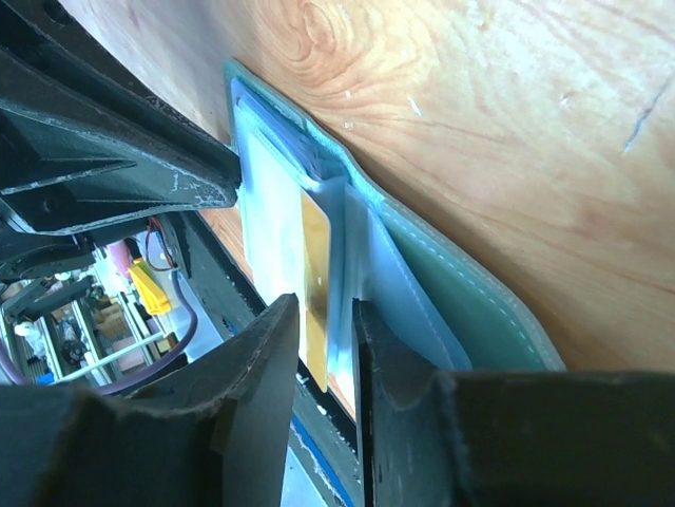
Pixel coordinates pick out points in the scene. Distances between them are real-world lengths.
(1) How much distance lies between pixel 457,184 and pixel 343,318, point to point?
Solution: 0.073 m
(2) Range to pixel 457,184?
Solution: 0.096 m
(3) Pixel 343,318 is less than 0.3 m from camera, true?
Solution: Yep
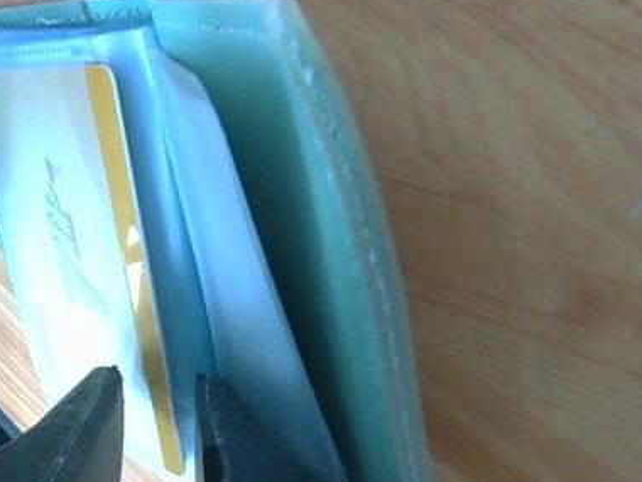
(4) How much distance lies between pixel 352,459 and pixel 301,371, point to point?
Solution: 0.017 m
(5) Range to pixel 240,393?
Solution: 0.127 m
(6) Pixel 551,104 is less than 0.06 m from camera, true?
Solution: Nope
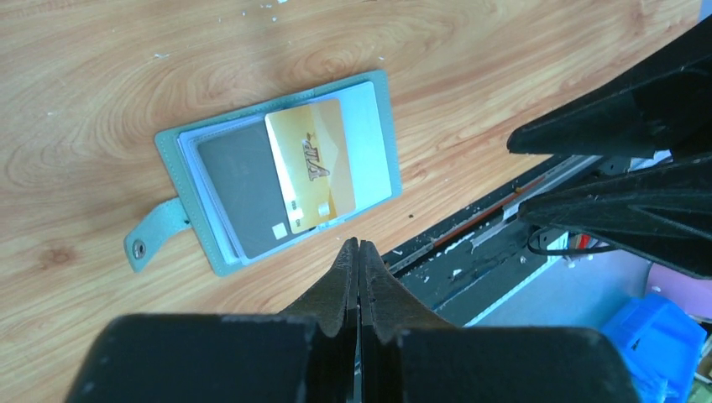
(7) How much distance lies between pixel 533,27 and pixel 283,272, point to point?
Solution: 0.315 m
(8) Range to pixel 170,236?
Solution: 0.225 m
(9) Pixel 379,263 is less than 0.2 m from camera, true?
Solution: Yep
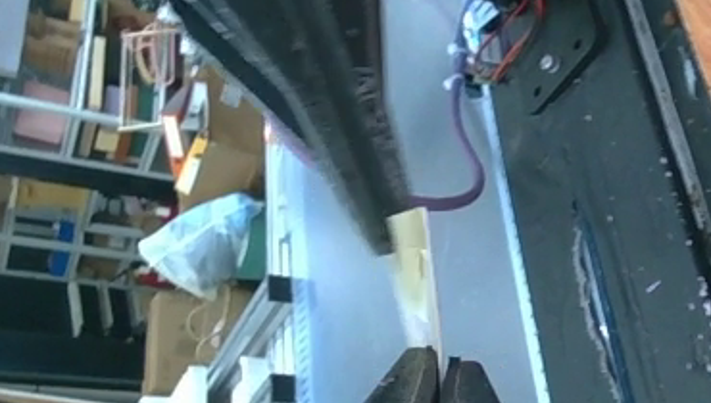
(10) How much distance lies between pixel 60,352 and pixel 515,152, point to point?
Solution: 4.610 m
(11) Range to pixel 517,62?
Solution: 0.504 m
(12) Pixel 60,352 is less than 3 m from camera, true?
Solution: Nope
